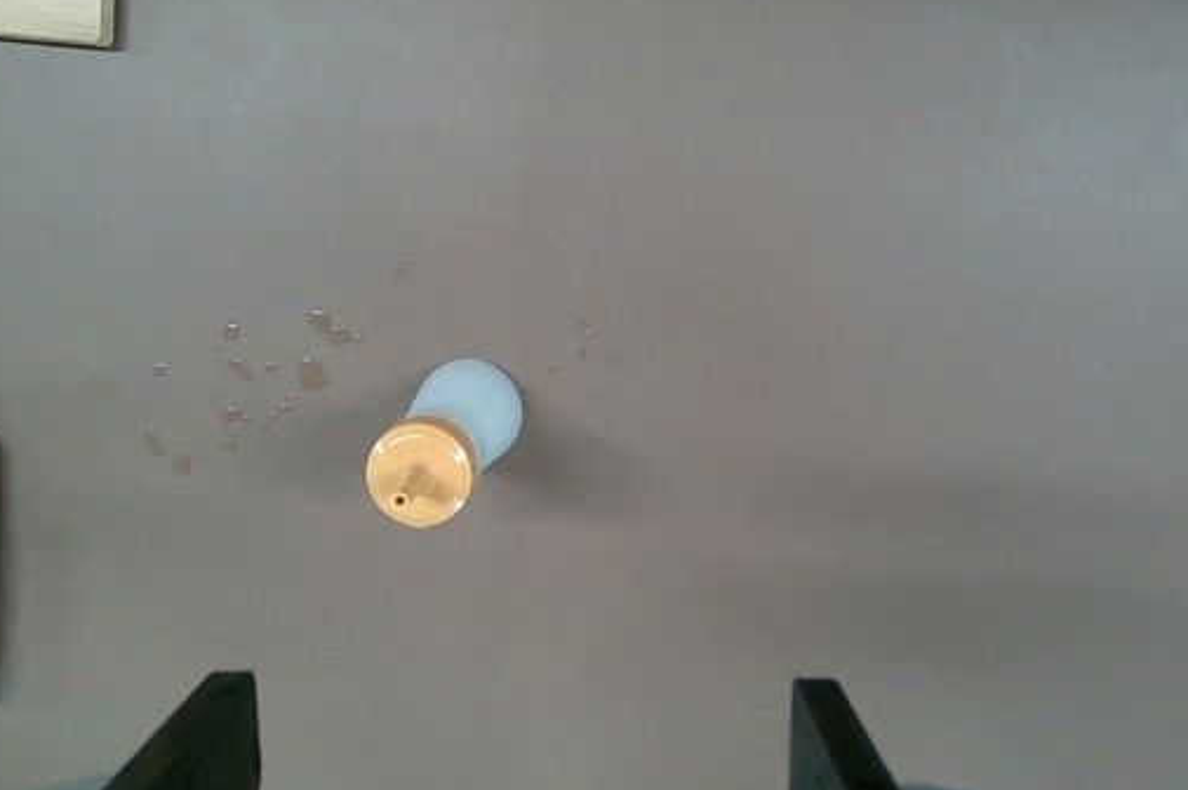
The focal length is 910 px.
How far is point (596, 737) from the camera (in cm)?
64.4
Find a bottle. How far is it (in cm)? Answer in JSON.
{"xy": [462, 422], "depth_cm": 48.7}
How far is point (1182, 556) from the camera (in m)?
0.612
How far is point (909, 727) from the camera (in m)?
0.637
